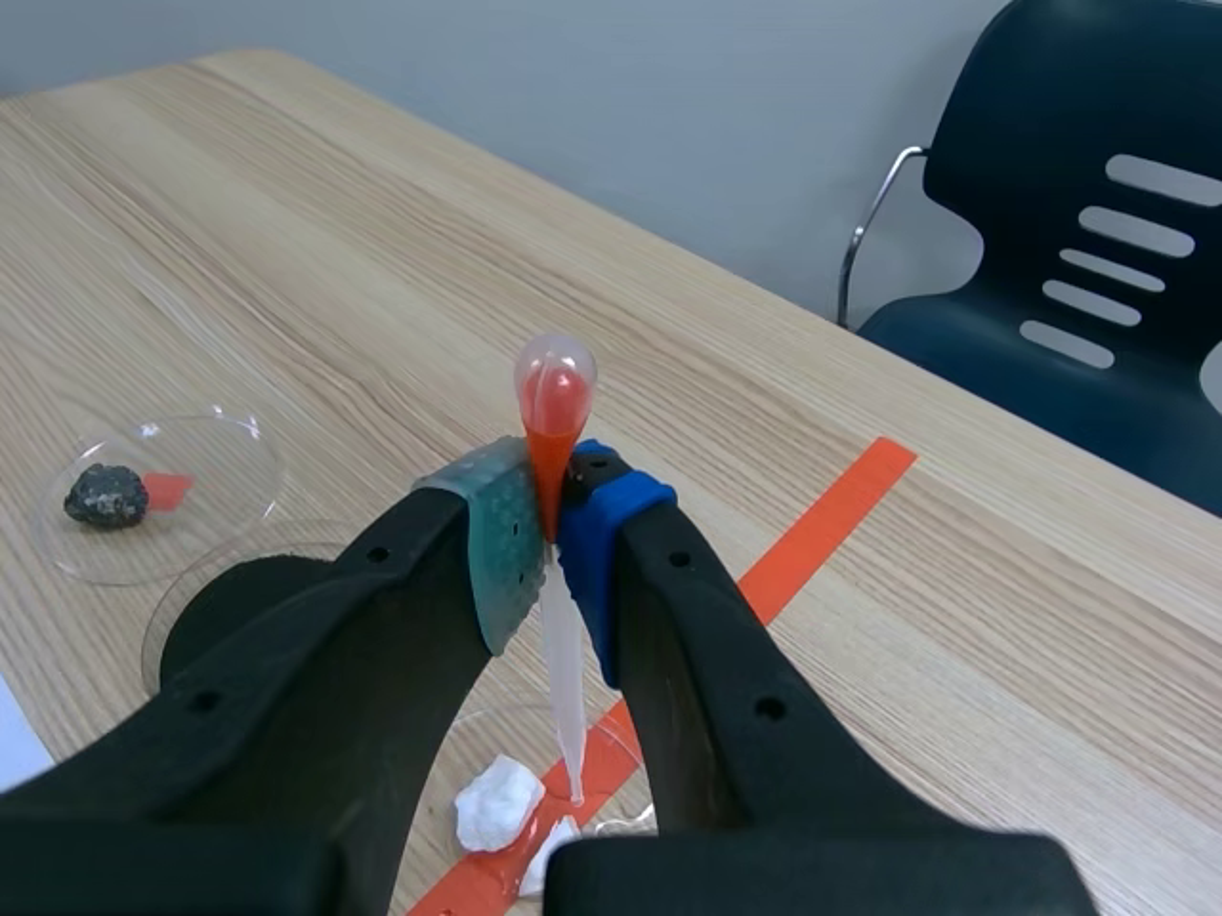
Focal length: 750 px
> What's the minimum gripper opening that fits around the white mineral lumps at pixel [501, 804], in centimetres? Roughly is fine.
3 centimetres
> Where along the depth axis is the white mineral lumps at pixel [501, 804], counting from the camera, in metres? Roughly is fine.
0.22 metres
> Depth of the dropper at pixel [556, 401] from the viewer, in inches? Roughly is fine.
4 inches
